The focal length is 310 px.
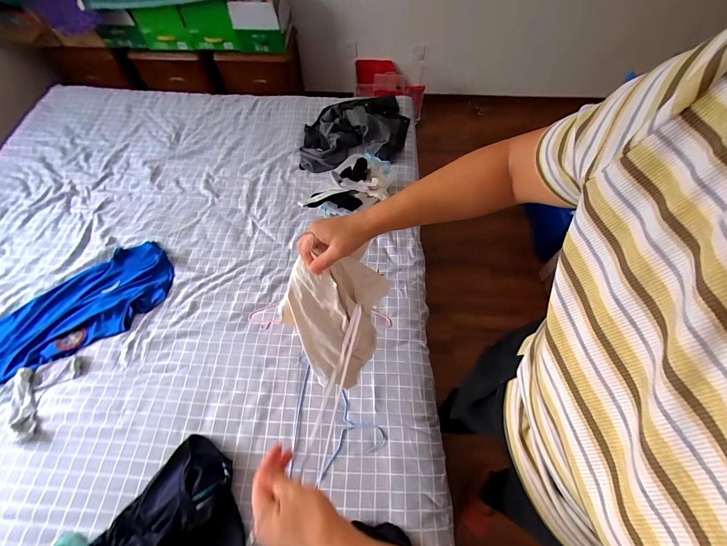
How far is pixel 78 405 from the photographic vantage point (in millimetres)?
819

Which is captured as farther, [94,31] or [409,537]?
[94,31]

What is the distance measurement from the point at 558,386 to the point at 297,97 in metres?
1.65

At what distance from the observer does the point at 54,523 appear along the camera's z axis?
69.3 centimetres

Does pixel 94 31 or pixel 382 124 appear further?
pixel 94 31

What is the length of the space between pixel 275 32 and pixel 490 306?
191.0 cm

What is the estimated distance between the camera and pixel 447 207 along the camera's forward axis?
422mm

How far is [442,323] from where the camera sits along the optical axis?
1.50 meters

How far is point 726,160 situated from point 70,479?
47.73 inches

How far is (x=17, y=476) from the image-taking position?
0.74m

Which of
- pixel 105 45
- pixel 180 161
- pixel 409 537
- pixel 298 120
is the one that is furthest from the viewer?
pixel 105 45

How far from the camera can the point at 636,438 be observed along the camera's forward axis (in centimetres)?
19.4

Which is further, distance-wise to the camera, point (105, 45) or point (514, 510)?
point (105, 45)

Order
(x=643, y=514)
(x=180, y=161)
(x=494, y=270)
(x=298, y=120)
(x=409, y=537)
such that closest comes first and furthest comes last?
(x=643, y=514) → (x=409, y=537) → (x=180, y=161) → (x=298, y=120) → (x=494, y=270)

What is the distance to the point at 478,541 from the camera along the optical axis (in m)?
1.03

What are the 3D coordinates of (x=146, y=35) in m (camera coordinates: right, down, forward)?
(-1.262, -1.378, 1.774)

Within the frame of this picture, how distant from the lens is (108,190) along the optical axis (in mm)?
1234

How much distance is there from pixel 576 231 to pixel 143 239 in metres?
1.29

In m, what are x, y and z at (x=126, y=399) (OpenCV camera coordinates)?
(-0.643, 0.343, 0.828)

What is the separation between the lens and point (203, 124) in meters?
1.38

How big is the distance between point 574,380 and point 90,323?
3.992 feet

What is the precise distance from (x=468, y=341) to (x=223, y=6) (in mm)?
2138

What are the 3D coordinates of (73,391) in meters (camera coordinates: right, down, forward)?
(-0.799, 0.326, 0.841)
